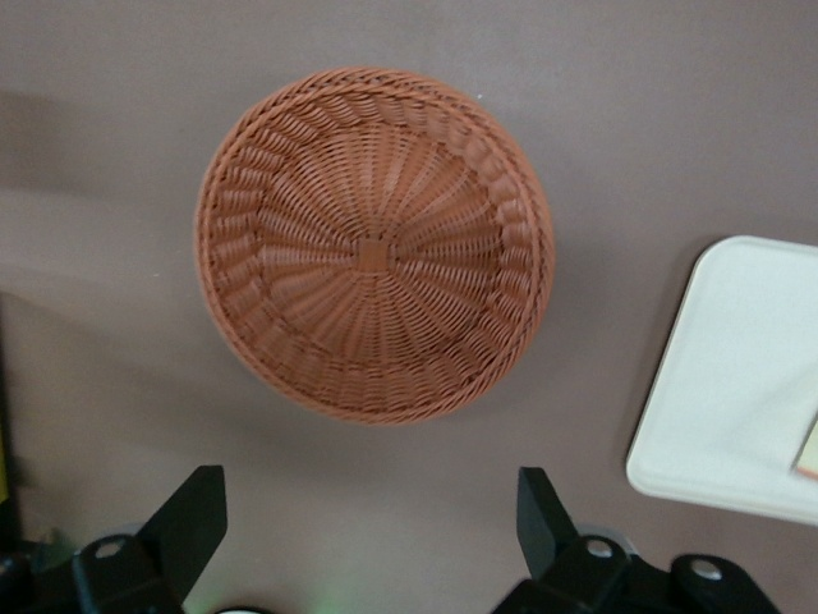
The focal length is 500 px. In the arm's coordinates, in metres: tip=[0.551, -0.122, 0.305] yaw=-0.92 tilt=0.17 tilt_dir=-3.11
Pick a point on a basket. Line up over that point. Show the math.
Basket: at (376, 237)
Spot straight below the gripper: (429, 273)
Error right in the picture ≈ -0.046 m
Error up in the picture ≈ 0.032 m
Picture right, in the arm's axes = (cos(yaw), sin(yaw)) = (cos(-0.92), sin(-0.92)) = (0.606, -0.796)
Picture up, in the arm's axes = (-sin(yaw), cos(yaw)) = (0.796, 0.606)
Move = error right * picture right + error up * picture up = -0.046 * (0.606, -0.796) + 0.032 * (0.796, 0.606) = (-0.002, 0.056) m
Target = tip + move = (0.551, -0.122) + (-0.002, 0.056) = (0.549, -0.066) m
Length of the move = sqrt((-0.002)^2 + 0.056^2) = 0.056 m
Lined up already (within 0.02 m)? 0.056 >= 0.02, so no
